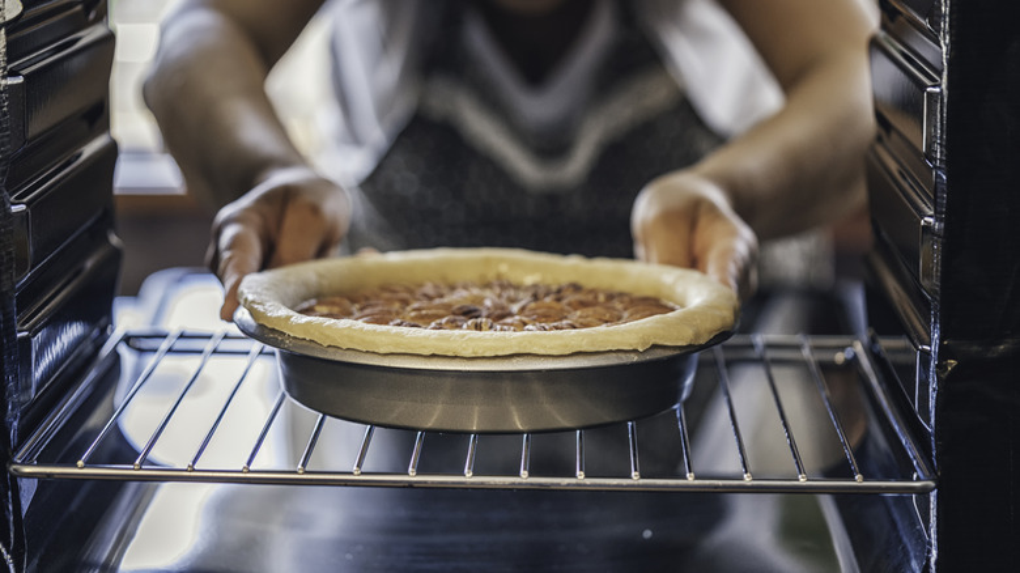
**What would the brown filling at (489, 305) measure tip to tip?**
20.2 cm

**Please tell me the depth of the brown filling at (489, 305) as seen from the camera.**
81.5 cm

